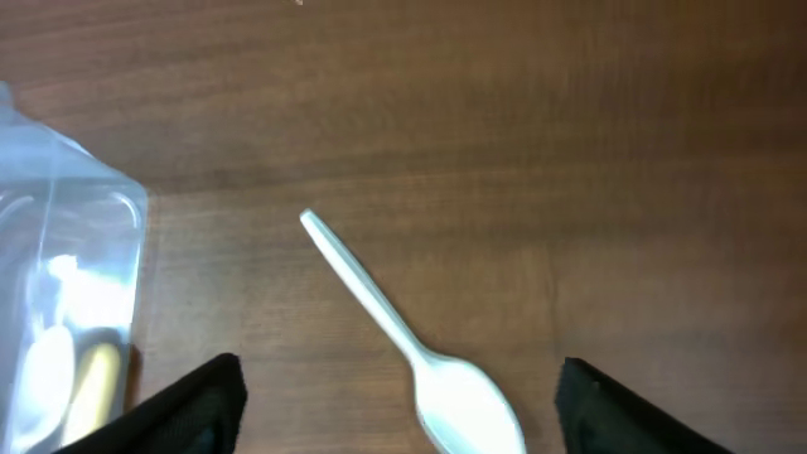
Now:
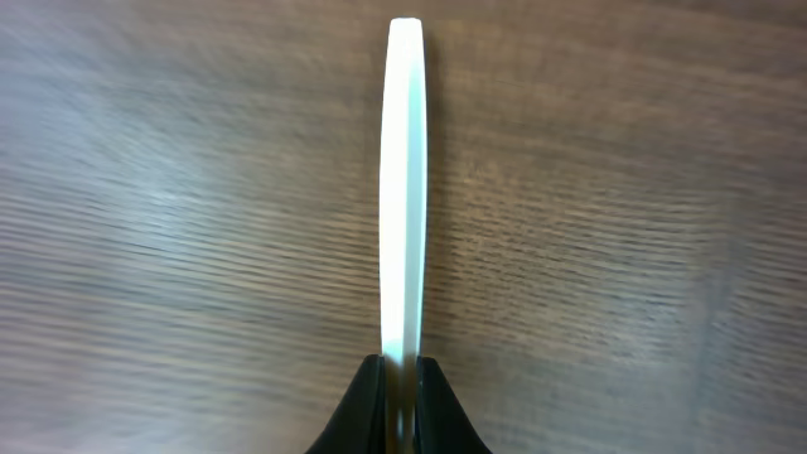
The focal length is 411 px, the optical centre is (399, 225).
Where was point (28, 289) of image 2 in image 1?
hidden
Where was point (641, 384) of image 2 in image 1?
[528, 347]
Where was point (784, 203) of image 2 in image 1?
[571, 241]
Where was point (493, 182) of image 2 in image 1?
[430, 263]
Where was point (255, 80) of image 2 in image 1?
[309, 241]
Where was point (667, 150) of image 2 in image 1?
[509, 229]
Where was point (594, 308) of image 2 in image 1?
[494, 313]
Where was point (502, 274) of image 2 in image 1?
[445, 307]
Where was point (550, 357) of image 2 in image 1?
[479, 343]
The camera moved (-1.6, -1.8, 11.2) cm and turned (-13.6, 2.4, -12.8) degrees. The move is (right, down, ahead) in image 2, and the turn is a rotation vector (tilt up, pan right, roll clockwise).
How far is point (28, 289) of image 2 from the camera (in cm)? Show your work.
Same point in image 1: hidden, so can't triangulate
Estimated depth ≈ 10.9 cm
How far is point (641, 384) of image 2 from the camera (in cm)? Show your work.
Same point in image 1: (528, 347)
Lens distortion: small
Corrected for the turn = (528, 347) rotated by (13.6, -2.4, 12.8) degrees = (486, 268)
Shift in x = 486 − 641 = -155 px
Pixels from centre = 486 − 399 = 87 px
Depth = (focal length × move right − pixels from centre × move ahead) ÷ shift = (411 × (-1.6) − 87 × 11.2) ÷ (-155) = (-657.6 − 974.4) ÷ (-155) = -1632 ÷ (-155) = 10.5 cm
